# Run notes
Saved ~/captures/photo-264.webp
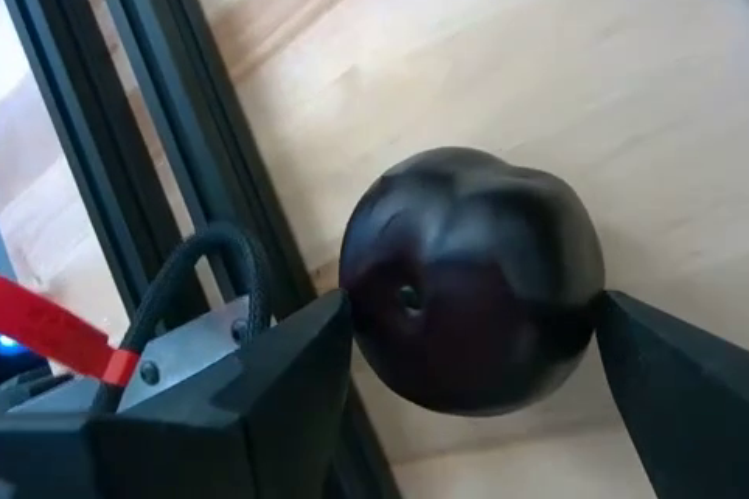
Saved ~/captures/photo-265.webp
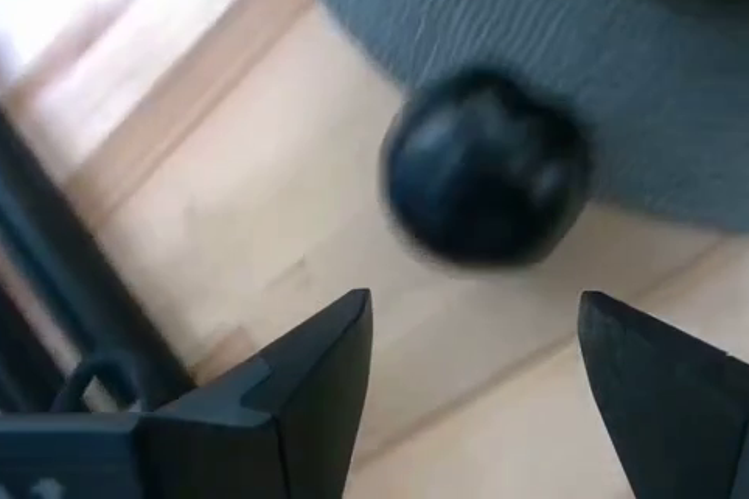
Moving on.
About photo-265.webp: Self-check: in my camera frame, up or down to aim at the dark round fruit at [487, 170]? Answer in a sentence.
In my own camera frame, to point at the dark round fruit at [487, 170] I have to go up.
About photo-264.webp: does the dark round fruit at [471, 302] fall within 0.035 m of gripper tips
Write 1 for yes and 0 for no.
1
